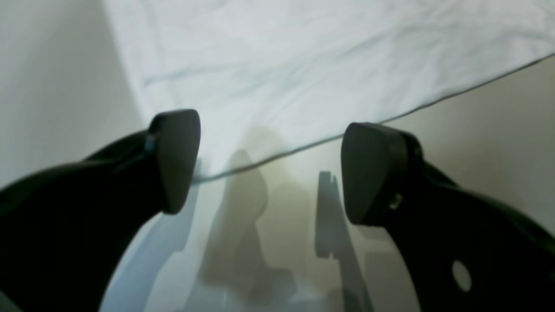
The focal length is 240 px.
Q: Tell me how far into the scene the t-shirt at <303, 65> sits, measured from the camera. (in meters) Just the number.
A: 0.169
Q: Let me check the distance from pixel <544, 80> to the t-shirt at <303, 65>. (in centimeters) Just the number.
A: 17.9
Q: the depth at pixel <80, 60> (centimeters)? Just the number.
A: 16.8
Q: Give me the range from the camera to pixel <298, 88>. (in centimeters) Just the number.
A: 16.7
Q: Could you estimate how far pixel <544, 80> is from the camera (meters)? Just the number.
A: 0.170
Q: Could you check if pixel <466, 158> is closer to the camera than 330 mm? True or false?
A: true
